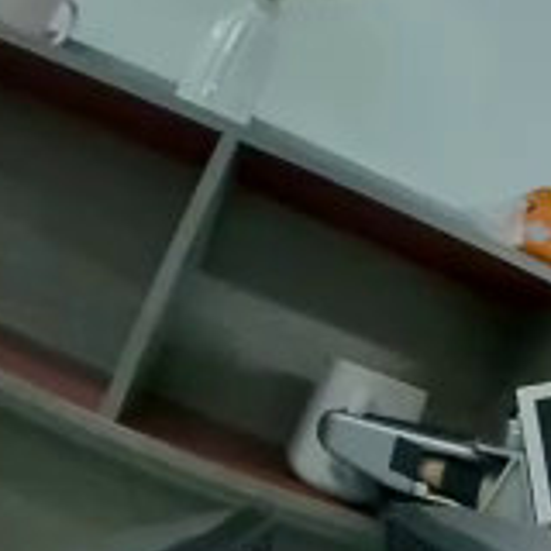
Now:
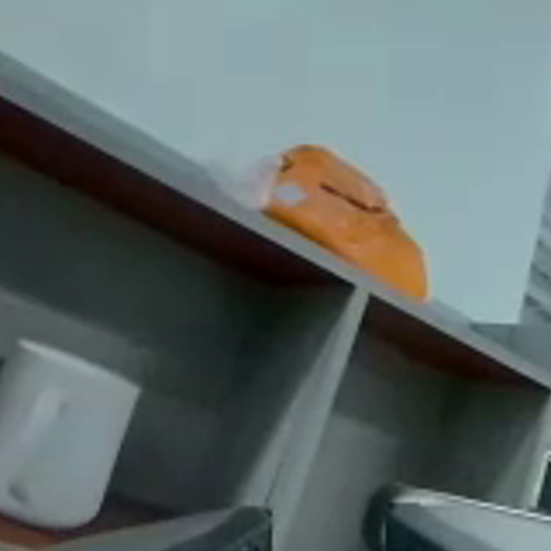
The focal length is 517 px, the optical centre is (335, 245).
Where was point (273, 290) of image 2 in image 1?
[525, 313]
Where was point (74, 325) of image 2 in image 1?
[370, 346]
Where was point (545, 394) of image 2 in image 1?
out of view
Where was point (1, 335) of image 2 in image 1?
[314, 354]
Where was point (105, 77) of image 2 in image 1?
[371, 144]
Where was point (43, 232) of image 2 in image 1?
[335, 271]
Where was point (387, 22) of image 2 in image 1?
out of view
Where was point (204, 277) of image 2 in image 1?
[463, 302]
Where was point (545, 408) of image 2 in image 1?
out of view
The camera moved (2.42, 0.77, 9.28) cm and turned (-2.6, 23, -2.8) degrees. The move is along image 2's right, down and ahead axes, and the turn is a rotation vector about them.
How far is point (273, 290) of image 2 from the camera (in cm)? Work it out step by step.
Match in image 1: (525, 313)
Lens distortion: too large to triangulate
Estimated depth ≈ 42.2 cm
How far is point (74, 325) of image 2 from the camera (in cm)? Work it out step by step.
Match in image 1: (370, 346)
Lens distortion: too large to triangulate
Estimated depth ≈ 35.6 cm
